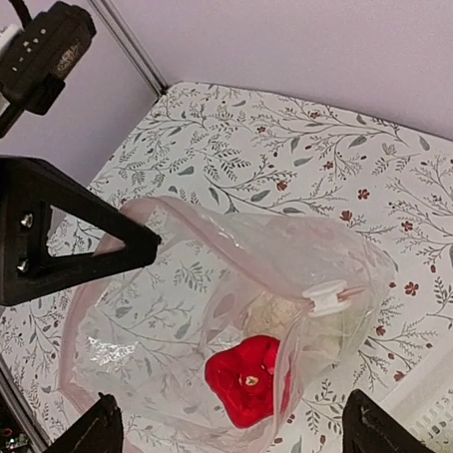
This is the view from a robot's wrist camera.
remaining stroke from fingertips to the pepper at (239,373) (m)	0.113
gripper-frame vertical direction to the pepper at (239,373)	down
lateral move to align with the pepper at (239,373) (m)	right 0.009
